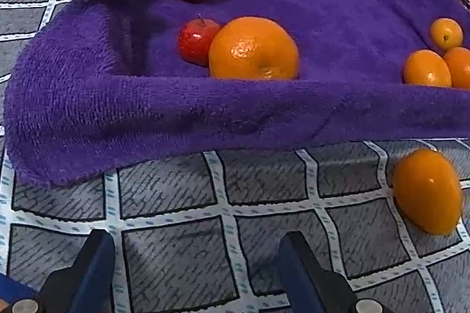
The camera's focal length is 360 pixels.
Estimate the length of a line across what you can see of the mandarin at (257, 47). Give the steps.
Physical size ≈ 4.0 cm
Edges: (209, 47), (297, 47)
Apparent size = 297 − 209 = 88 px
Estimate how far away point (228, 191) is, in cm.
14.1
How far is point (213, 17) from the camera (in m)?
0.215
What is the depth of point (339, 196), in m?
0.149
